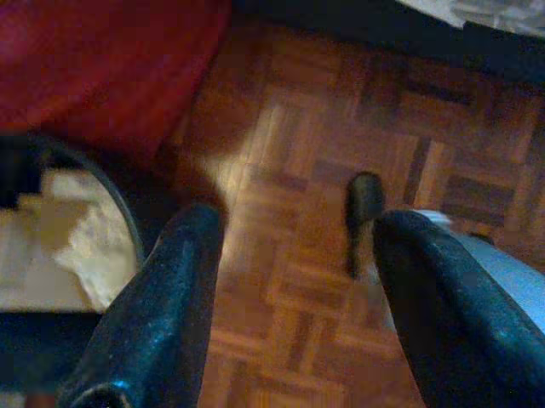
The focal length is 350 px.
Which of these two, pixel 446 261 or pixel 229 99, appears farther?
pixel 229 99

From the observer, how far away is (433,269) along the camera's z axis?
7.0cm

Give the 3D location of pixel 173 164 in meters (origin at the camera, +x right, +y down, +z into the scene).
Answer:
(-0.186, -0.072, 0.652)

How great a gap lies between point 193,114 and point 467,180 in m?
0.527

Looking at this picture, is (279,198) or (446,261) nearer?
(446,261)

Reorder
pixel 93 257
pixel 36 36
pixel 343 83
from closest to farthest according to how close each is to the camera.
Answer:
pixel 36 36, pixel 93 257, pixel 343 83

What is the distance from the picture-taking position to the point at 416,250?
0.078 metres

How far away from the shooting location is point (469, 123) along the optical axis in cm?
63.4

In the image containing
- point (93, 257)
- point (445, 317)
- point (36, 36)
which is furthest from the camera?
point (93, 257)

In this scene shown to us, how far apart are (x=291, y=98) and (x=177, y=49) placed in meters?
0.217

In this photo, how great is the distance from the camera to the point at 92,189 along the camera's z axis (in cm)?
51.2

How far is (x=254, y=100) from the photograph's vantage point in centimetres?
63.9

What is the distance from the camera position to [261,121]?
25.27 inches

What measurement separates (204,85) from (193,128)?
8.2cm

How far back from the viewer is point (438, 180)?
25.36 inches

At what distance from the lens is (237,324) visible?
0.676 m

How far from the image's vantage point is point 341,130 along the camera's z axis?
0.642 metres

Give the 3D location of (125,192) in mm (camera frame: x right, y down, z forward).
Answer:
(-176, -12, 416)

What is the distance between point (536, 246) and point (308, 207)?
0.440 meters

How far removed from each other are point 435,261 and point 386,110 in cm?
61.9

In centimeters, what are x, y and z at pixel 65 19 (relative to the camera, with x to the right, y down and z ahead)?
(-20.1, -17.9, 33.7)

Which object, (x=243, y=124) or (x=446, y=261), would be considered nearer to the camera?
(x=446, y=261)

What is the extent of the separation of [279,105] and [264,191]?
161mm
